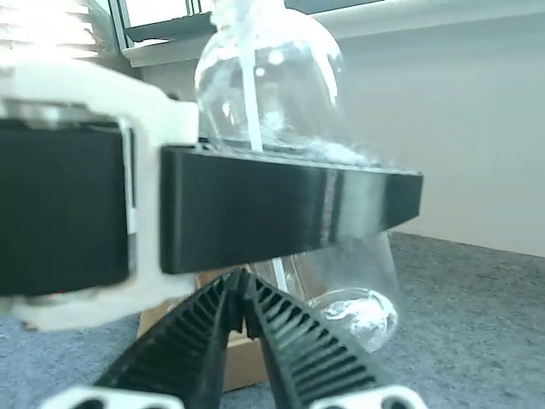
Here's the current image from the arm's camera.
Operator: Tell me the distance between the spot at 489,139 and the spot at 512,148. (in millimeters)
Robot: About 27 millimeters.
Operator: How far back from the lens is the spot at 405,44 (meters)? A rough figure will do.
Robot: About 0.46 meters.
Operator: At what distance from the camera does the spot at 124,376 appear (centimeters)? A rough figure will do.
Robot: About 8 centimeters.
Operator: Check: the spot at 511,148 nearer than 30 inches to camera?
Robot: Yes.
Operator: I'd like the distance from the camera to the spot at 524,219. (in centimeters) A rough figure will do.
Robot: About 46 centimeters.
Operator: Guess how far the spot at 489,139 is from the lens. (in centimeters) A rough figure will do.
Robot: About 45 centimeters.
